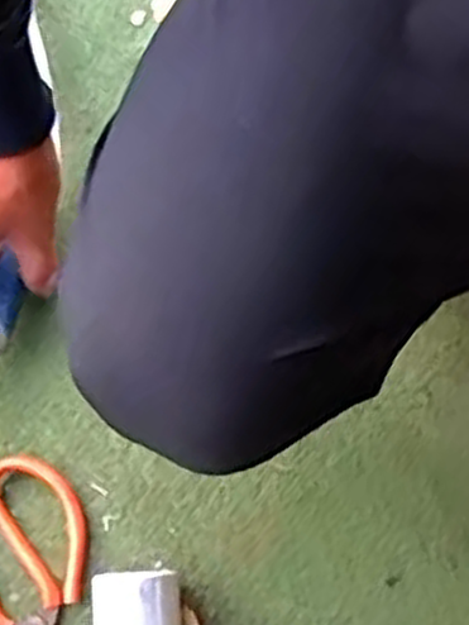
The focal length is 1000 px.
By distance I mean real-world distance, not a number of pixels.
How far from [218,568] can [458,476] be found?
0.555 feet

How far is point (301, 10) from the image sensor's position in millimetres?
402

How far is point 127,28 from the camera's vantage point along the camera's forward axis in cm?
78.3

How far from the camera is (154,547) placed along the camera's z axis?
610mm

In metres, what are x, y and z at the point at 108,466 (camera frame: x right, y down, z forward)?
(-0.080, 0.097, 0.626)

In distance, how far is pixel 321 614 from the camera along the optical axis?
1.984ft

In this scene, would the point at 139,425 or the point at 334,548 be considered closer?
the point at 139,425

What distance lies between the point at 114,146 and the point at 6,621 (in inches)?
12.32

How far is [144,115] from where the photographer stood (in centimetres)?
42.8

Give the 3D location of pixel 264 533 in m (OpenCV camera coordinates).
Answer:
(0.019, 0.137, 0.618)

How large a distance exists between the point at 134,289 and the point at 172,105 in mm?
78

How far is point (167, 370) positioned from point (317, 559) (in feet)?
0.898

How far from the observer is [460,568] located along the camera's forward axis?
2.070 ft

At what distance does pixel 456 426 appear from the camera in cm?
66.0

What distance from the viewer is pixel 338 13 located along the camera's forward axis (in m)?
0.402

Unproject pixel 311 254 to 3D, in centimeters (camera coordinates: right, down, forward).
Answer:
(3.0, -2.2, 39.4)

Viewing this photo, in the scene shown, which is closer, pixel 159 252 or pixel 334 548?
pixel 159 252

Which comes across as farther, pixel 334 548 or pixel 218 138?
pixel 334 548

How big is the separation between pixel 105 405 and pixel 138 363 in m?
0.026

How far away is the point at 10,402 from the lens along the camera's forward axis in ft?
2.134

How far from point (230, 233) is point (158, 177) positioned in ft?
0.124
